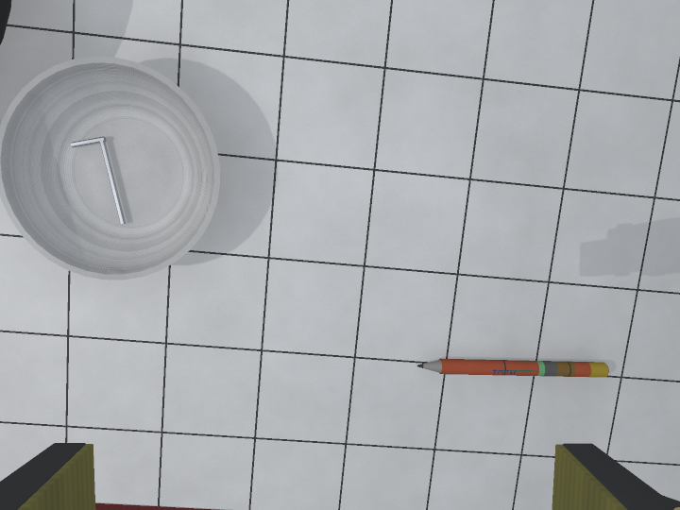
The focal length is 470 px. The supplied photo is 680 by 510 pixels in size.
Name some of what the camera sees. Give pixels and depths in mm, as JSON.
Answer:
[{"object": "pen", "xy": [518, 367], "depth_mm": 290}, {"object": "hex key", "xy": [109, 170], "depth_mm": 262}, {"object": "bowl", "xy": [76, 179], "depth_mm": 266}]

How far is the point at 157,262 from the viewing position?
0.831ft

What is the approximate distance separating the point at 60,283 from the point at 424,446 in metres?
0.24

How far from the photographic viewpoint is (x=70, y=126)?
0.26 m

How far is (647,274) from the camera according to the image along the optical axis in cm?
29.5

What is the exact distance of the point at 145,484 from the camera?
0.30 meters

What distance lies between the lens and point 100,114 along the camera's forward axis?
0.26 m

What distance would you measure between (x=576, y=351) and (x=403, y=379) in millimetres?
112

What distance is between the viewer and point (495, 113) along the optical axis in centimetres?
27.7

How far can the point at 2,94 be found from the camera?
262mm

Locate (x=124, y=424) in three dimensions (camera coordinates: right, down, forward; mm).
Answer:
(-134, 105, 292)

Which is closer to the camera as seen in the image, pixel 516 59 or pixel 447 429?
pixel 516 59

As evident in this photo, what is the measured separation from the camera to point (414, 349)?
0.29 metres

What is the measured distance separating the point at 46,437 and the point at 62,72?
216 mm

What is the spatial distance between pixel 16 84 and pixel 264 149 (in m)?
0.14

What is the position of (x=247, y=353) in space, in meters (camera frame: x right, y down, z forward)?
(-0.057, 0.061, 0.290)

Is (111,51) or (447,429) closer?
(111,51)
